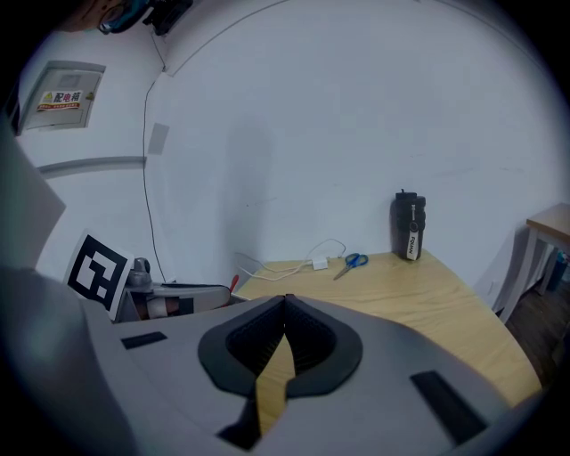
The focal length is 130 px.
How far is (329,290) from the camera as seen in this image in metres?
0.306

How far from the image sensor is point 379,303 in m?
0.221

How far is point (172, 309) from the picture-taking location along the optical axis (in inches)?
4.17

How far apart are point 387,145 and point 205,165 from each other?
0.703 meters

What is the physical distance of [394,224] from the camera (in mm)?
362

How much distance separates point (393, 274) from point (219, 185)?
68.1 cm

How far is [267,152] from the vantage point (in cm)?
42.7

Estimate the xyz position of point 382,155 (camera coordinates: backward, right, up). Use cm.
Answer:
(-32.1, 28.5, 22.2)

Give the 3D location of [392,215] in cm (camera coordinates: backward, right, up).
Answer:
(-35.8, 33.1, 4.6)

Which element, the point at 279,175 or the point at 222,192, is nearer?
the point at 279,175

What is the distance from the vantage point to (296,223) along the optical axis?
467mm

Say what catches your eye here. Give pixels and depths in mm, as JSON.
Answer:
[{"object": "black bottle", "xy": [409, 224], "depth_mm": 283}, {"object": "white charger", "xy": [318, 263], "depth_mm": 399}]

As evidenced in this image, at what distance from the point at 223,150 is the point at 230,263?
0.512 meters

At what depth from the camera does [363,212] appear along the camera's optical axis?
1.268 ft

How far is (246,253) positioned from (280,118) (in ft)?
1.770

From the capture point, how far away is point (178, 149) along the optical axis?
553mm

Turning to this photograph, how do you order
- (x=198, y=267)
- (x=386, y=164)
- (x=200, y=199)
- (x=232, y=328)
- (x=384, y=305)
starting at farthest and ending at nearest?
(x=198, y=267), (x=200, y=199), (x=386, y=164), (x=384, y=305), (x=232, y=328)

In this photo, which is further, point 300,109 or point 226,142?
point 226,142
